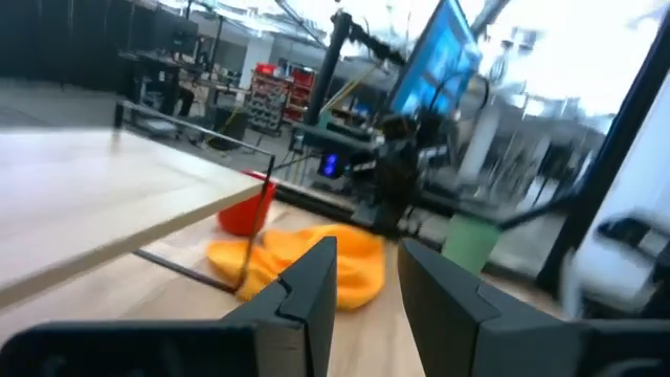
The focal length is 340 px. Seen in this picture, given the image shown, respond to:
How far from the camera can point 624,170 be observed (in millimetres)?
695

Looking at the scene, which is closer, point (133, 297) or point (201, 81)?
point (133, 297)

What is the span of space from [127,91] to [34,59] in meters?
0.898

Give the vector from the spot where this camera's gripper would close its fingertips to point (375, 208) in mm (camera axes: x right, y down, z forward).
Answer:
(77, 21, 688)

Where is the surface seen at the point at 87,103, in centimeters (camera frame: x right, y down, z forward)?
(-263.9, -93.5, 353.1)

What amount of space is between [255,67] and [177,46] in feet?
3.325

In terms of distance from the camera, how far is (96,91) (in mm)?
4137

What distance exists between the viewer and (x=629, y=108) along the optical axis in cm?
64.2

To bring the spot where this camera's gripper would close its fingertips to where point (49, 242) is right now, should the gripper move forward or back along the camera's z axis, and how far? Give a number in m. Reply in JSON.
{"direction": "forward", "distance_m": 0.061}

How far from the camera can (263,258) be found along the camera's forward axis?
44.1 centimetres

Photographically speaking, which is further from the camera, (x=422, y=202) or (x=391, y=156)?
(x=422, y=202)

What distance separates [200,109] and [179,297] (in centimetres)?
449.2

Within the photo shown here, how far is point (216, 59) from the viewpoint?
457.6cm

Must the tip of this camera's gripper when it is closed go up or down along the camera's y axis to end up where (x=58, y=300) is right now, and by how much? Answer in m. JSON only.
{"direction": "down", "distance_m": 0.081}

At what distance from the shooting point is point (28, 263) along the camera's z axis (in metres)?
0.153

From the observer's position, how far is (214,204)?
0.282m

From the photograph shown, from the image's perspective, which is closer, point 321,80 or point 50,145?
point 50,145

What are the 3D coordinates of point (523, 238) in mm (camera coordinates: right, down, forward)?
(442, 110, 802)

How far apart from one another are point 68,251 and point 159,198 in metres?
0.091

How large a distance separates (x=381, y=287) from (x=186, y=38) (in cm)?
489.0

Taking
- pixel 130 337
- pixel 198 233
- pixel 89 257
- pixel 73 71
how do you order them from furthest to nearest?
pixel 73 71 > pixel 198 233 > pixel 89 257 > pixel 130 337

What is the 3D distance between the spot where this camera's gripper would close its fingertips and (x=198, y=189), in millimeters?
232

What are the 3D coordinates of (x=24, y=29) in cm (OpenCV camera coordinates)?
(-336.1, -173.7, 360.9)

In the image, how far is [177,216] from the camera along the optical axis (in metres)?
0.237

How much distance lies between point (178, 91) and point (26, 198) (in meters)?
4.613

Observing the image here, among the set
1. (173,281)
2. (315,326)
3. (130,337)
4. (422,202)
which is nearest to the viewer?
(130,337)

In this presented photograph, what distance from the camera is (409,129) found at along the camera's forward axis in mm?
557
